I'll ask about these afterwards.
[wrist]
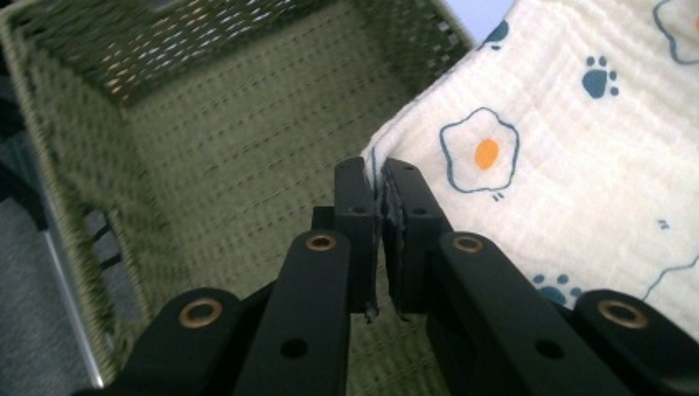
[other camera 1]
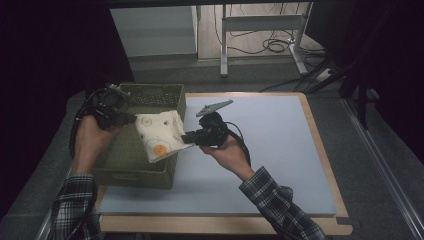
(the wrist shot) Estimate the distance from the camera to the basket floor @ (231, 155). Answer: 0.326 meters.
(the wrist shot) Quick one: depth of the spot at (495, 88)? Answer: 0.143 meters.
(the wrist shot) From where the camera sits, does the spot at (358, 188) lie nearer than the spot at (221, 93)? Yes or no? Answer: Yes.
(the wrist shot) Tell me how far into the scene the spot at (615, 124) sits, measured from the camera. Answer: 0.158 meters.
